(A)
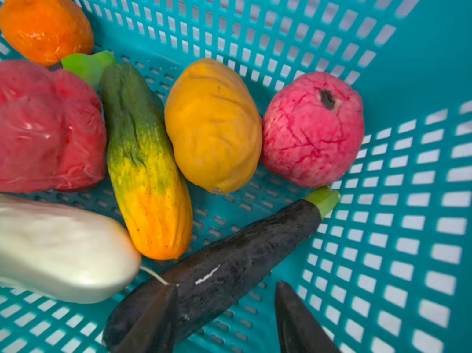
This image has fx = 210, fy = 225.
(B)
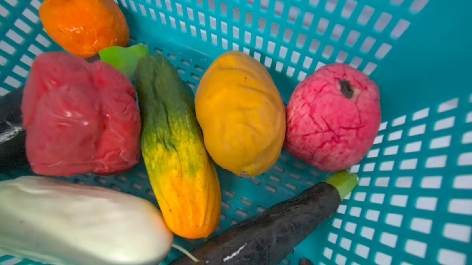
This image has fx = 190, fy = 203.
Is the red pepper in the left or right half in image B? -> left
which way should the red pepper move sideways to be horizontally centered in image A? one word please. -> right
